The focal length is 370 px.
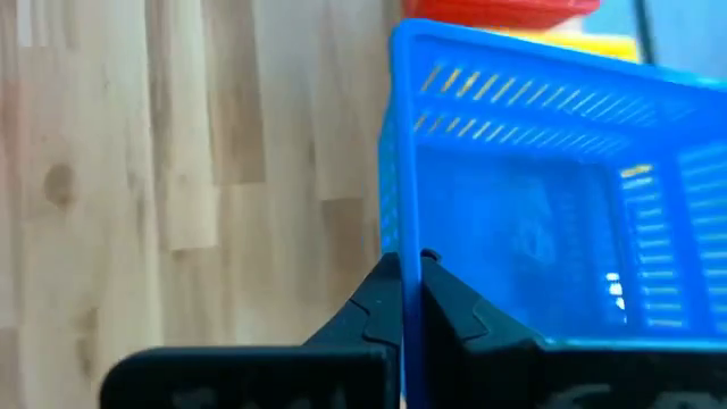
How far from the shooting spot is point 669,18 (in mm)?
466

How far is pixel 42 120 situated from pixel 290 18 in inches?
8.45

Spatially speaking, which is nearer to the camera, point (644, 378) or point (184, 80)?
point (644, 378)

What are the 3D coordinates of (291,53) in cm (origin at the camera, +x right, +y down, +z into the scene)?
(-7.1, -13.9, 33.3)

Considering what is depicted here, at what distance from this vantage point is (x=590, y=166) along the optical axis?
21.8 cm

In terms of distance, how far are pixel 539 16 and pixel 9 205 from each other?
466 millimetres

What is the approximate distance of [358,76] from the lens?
348 millimetres

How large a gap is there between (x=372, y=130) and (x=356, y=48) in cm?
8.1

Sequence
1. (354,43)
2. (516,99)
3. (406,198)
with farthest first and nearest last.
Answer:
(354,43)
(516,99)
(406,198)

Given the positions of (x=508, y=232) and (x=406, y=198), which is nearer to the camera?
(x=406, y=198)

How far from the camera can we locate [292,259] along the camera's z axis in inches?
12.39

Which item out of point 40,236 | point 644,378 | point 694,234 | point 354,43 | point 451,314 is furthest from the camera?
point 354,43

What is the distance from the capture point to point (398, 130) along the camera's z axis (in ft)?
0.332

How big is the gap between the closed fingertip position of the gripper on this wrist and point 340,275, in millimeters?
222

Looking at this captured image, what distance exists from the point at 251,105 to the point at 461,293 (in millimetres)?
290

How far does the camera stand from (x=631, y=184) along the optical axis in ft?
0.719

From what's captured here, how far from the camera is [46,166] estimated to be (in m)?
0.274

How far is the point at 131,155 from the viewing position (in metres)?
0.290

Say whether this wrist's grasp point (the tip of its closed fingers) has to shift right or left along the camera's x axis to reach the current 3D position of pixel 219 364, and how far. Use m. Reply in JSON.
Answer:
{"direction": "left", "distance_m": 0.025}

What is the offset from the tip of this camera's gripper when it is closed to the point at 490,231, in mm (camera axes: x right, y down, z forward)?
(53, -5, 84)

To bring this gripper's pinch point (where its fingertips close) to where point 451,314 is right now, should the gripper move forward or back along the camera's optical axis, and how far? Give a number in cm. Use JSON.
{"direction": "back", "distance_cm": 4.0}

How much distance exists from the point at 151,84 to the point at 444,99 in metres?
0.259

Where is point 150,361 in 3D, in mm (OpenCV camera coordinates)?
(-21, 15, 34)

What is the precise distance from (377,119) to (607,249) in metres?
0.217

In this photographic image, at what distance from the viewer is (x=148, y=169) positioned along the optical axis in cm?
29.2

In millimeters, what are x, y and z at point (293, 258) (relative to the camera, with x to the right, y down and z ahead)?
(-65, 45, 315)

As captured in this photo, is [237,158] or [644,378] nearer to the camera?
[644,378]
